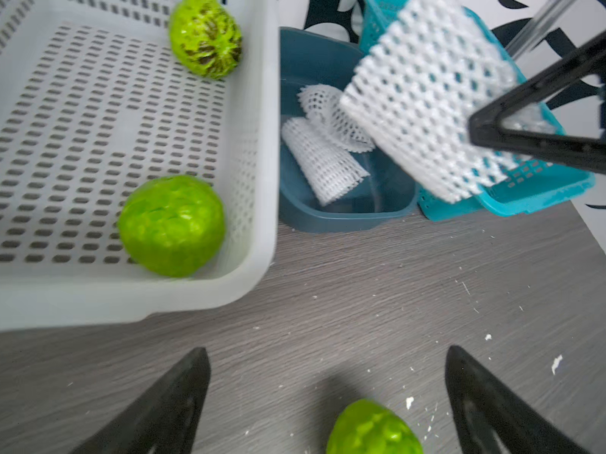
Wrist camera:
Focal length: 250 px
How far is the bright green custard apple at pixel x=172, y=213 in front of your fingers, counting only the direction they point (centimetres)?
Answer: That'd be 9.3 centimetres.
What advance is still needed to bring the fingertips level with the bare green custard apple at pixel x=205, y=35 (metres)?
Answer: 0.249 metres or so.
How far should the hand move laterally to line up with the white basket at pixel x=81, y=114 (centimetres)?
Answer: 23.2 centimetres left.
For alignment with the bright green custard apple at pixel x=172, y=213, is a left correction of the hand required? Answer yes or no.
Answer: yes
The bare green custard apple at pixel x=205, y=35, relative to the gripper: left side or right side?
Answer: The bare green custard apple at pixel x=205, y=35? left.
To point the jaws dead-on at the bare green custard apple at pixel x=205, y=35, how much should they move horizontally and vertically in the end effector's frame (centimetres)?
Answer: It's 11.9 centimetres left and 12.8 centimetres up.
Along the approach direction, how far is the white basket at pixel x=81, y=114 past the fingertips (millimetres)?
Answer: 199 millimetres from the fingertips.
